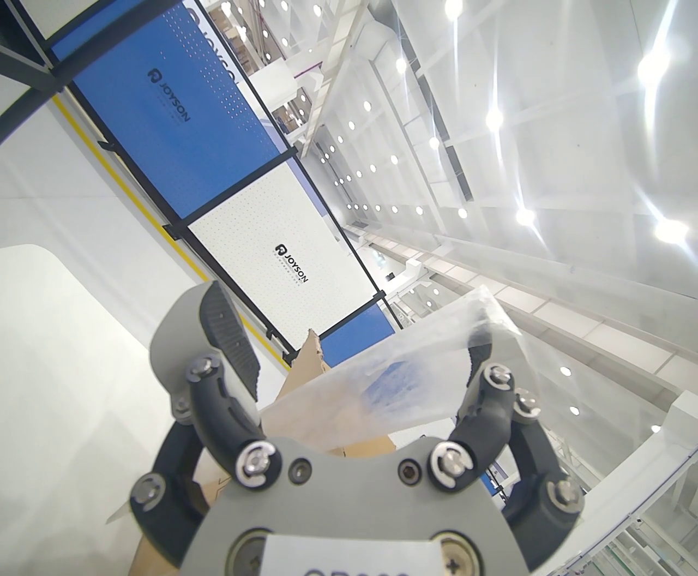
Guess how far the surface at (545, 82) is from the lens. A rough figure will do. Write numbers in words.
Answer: five hundred forty-nine centimetres
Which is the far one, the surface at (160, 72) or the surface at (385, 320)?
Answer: the surface at (385, 320)
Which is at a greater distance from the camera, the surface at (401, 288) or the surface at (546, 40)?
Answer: the surface at (401, 288)
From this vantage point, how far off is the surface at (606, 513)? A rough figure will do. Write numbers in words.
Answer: four hundred sixty-one centimetres
